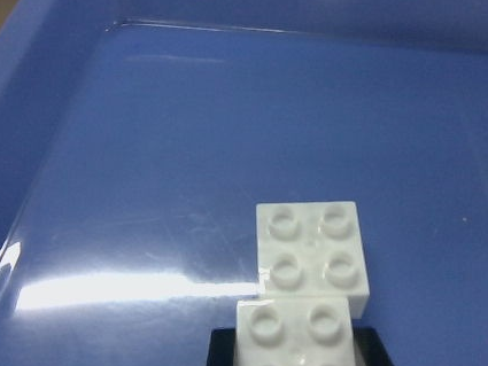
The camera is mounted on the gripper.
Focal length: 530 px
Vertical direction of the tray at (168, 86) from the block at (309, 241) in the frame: up
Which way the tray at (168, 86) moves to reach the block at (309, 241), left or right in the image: right.
